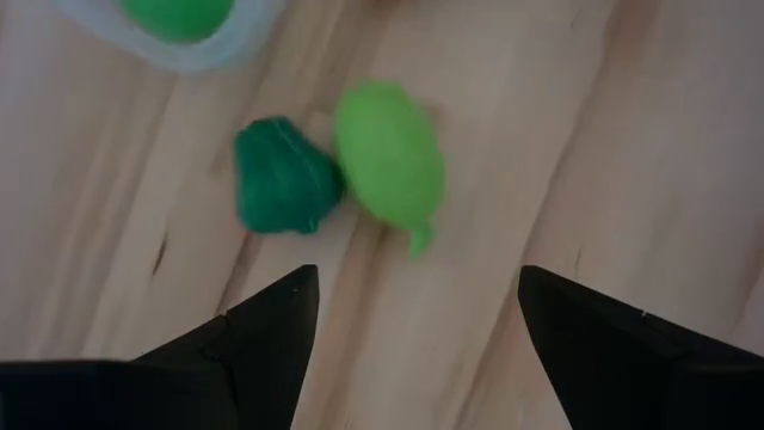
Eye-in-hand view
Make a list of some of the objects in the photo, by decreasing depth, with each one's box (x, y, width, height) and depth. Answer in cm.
- dark green toy pepper: [234, 117, 111, 117]; 16.9 cm
- light green toy vegetable: [335, 81, 109, 176]; 16.6 cm
- white plastic bowl: [54, 0, 232, 73]; 13.4 cm

